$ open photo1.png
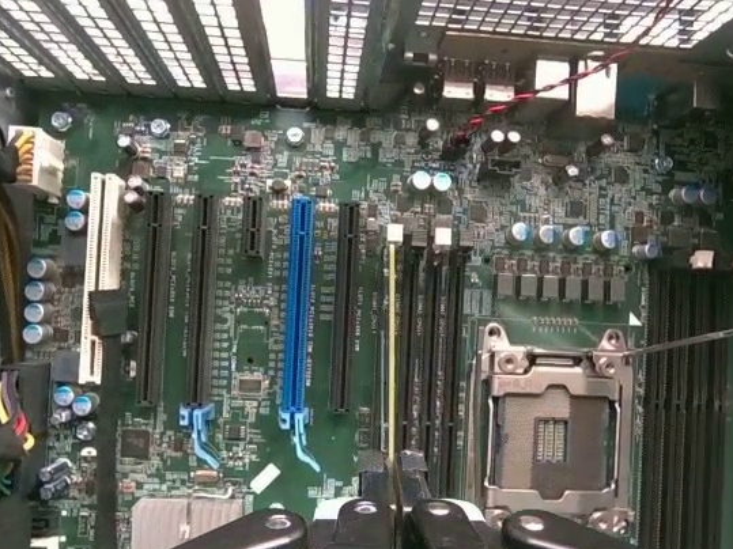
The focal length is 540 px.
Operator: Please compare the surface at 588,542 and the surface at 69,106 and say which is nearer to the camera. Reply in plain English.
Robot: The surface at 588,542 is in front.
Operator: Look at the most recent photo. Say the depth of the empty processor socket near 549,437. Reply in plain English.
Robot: Around 23.8 cm.
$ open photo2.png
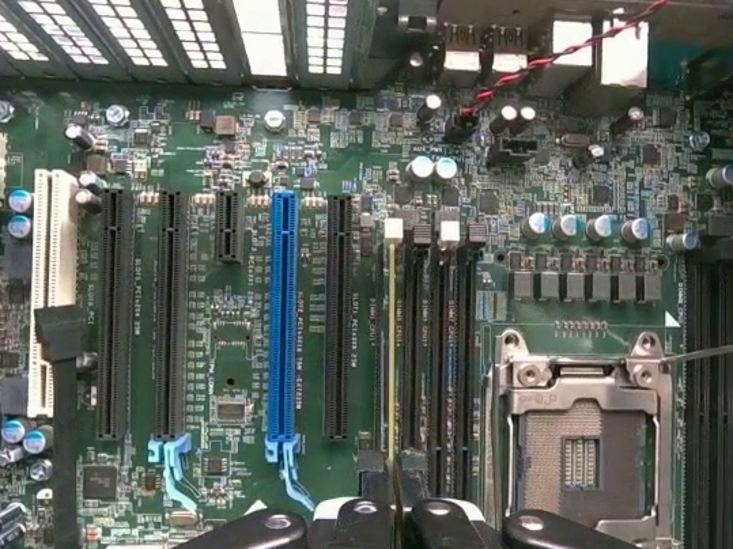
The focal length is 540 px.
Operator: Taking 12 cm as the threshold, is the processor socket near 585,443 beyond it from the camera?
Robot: Yes
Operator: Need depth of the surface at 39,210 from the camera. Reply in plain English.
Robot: Close to 18.2 cm.
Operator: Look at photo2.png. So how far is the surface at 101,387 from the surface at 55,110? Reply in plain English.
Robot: They're about 10.5 cm apart.
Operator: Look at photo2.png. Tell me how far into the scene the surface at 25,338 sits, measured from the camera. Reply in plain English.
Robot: Estimated at 19.3 cm.
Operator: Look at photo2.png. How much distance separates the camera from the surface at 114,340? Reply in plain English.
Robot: That's 18.6 cm.
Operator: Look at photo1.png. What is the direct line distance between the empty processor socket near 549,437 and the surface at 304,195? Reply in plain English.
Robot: 15.4 cm or so.
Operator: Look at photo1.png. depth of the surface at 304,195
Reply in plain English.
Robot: Somewhere near 23.8 cm.
